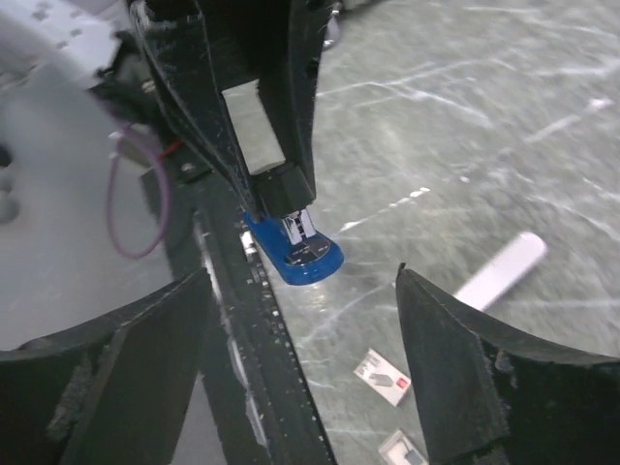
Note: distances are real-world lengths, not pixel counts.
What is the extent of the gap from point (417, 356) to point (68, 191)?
0.622m

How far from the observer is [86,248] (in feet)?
1.779

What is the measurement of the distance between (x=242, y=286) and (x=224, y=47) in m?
0.346

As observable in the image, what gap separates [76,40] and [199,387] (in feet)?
1.300

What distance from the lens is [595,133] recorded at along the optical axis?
0.402 meters

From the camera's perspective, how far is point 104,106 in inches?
17.60

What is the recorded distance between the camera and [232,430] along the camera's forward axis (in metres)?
0.426

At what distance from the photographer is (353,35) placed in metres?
0.512

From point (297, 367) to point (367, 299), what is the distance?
0.109m

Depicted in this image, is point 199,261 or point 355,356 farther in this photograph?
point 199,261

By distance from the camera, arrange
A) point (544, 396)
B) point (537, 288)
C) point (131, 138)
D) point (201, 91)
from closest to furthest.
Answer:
point (544, 396), point (201, 91), point (537, 288), point (131, 138)

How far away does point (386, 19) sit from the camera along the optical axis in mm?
504

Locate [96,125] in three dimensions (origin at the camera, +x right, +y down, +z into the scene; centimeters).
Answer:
(-34.7, -16.5, 59.3)

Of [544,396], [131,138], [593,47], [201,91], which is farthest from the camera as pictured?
[131,138]

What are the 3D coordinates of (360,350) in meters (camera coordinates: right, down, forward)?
(0.048, 0.130, 0.413)

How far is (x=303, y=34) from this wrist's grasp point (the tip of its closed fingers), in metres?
0.100

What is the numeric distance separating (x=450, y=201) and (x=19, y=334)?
2.021ft

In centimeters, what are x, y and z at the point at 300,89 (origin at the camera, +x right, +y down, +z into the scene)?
(-0.8, -6.6, 17.9)

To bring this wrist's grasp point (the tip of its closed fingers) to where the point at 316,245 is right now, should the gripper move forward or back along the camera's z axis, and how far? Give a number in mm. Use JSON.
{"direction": "forward", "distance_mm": 65}

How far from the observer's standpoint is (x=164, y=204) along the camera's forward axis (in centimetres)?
52.3

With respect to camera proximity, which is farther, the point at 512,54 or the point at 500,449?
the point at 512,54

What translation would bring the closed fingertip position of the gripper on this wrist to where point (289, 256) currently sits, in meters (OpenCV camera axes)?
(-0.010, -0.004, 0.064)

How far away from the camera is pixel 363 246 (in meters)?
0.440

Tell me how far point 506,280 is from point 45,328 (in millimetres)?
594

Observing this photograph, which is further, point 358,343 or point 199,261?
point 199,261

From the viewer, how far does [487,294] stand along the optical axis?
1.165 feet

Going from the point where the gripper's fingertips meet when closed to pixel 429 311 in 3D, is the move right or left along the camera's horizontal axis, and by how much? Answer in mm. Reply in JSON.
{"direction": "right", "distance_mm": 37}
